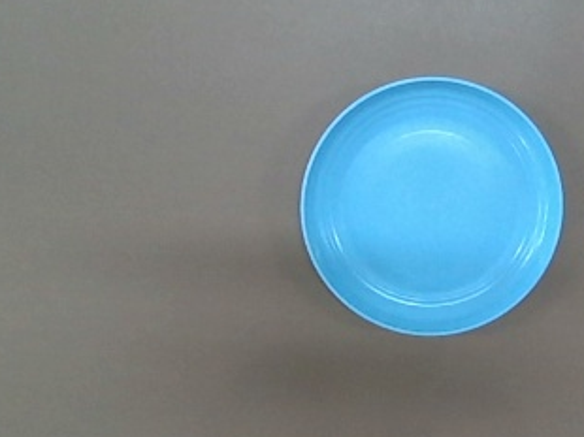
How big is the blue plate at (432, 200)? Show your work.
Physical span ≈ 19.6 cm
Opposite edges: (302, 206), (562, 206)
Apparent span = 562 - 302 = 260 px
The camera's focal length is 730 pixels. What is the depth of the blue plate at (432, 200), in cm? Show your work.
Depth = focal length × physical span / apparent span = 730 × 19.6 / 260 = 55.0 cm
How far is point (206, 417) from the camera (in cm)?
62.0
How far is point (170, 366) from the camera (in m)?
0.610
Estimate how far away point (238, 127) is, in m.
0.565
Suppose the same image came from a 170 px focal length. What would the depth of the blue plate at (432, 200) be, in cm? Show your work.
Depth = focal length × physical span / apparent span = 170 × 19.6 / 260 = 12.8 cm
